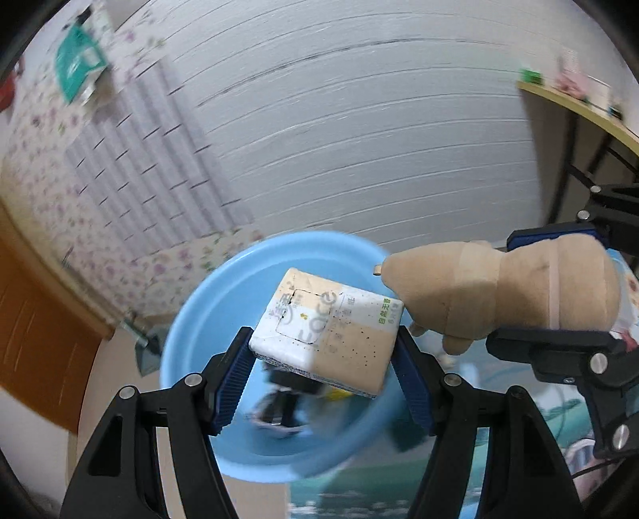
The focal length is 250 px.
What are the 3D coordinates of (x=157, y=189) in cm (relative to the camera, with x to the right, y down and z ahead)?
(-52.4, -26.1, 63.3)

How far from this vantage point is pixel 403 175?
0.63 m

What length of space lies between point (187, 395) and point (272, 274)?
0.773ft

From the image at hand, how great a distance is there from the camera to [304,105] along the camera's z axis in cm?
49.2

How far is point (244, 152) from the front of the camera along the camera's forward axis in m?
0.58

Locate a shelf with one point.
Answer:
(579, 108)

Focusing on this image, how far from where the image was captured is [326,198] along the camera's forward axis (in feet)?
2.25

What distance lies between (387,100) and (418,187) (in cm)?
27.5

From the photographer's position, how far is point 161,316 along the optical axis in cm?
115.8

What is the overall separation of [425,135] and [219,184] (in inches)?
23.33

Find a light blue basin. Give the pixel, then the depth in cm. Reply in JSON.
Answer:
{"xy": [192, 319], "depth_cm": 25.6}

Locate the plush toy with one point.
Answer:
(499,288)

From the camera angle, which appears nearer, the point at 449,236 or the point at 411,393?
the point at 411,393

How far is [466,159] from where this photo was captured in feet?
1.87

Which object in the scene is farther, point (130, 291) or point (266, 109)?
point (130, 291)

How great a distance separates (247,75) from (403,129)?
0.41 m

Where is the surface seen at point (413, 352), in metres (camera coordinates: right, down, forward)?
(0.038, 0.033, 0.090)

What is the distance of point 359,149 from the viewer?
577 millimetres

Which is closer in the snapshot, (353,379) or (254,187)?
(353,379)

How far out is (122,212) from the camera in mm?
677
